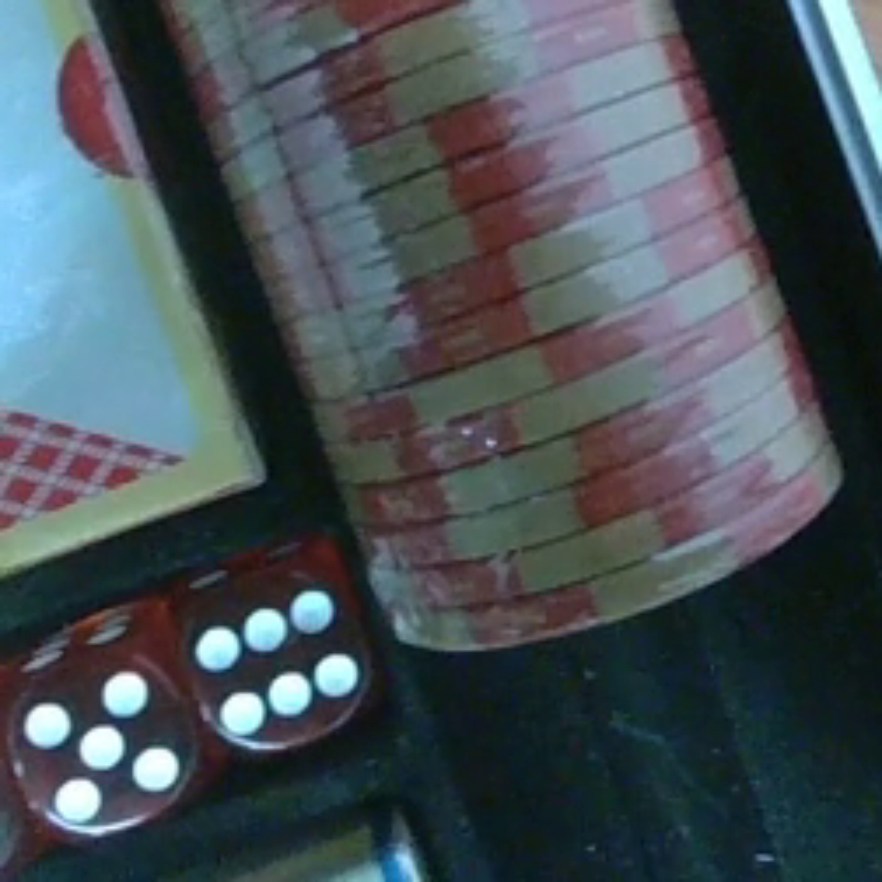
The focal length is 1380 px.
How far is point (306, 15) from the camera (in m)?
0.098
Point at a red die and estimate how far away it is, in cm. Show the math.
Location: (281, 656)
Edges: (247, 556), (306, 743)
Size in pixels = √((306 − 247)² + (743 − 556)²) = 196 px
Actual size ≈ 1.7 cm
Distance from the camera = focal length × actual size / size in pixels = 1380 × 1.7 / 196 = 12.0 cm
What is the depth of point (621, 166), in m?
0.098
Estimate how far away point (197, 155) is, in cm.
11.4
